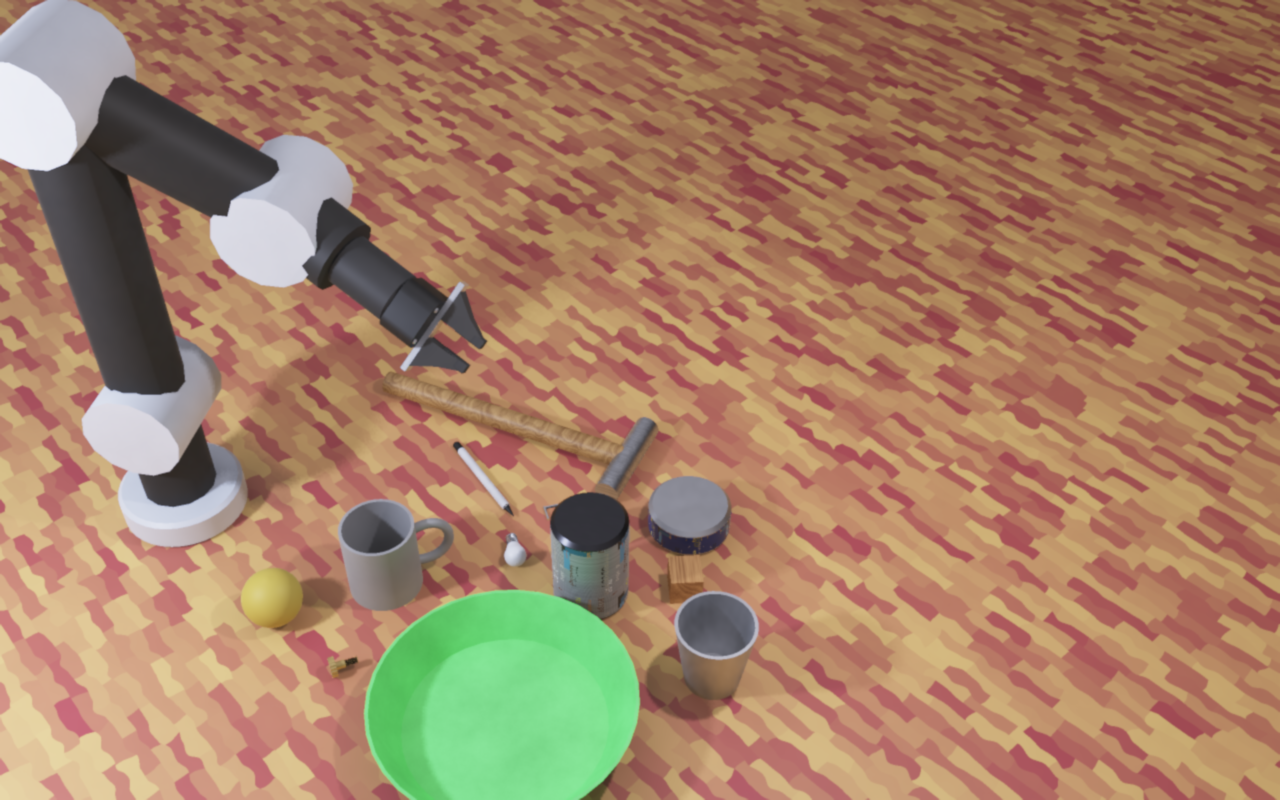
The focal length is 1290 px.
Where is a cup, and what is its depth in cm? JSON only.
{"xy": [715, 635], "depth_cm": 120.3}
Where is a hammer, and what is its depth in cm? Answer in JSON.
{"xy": [537, 429], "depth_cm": 140.6}
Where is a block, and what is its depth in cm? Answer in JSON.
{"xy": [684, 577], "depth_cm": 124.6}
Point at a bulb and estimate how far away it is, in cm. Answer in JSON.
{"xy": [514, 551], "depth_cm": 128.1}
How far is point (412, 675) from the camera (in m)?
1.180
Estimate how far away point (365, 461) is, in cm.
139.8
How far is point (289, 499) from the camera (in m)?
1.356
